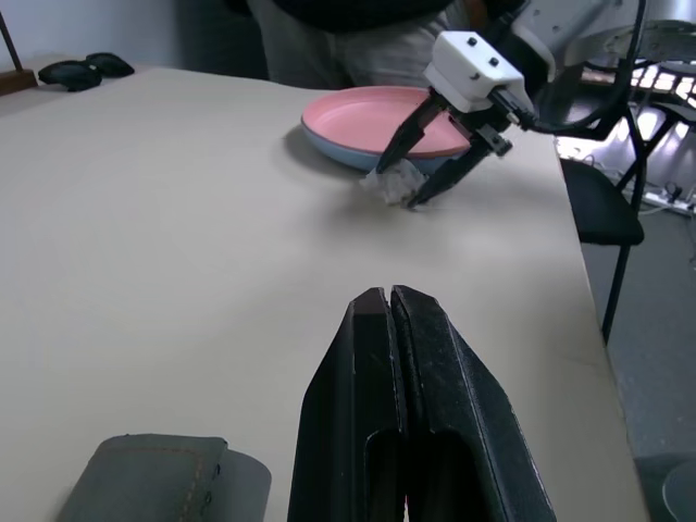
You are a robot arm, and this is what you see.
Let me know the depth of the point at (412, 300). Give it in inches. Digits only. 3.2
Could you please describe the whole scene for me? A robot arm with a white and black gripper is reaching down to a crumpled, whitish piece of material on a pale table, next to stacked pink and blue dishes. Another black gripper points forward from the bottom of the view, with a grey-green folded item beside it. Someone in light trousers is at the far side of the table, and sunglasses lie near the far left corner.
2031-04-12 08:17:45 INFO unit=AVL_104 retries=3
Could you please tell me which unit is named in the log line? The unit named in the log line is AVL_104.
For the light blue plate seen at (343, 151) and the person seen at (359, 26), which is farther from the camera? person
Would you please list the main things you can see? Table, two grippers, pink and blue dishes, crumpled material, sunglasses, grey-green item, person
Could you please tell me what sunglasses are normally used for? They are normally worn to shield the eyes from bright sunlight.
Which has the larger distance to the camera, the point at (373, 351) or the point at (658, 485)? point at (658, 485)
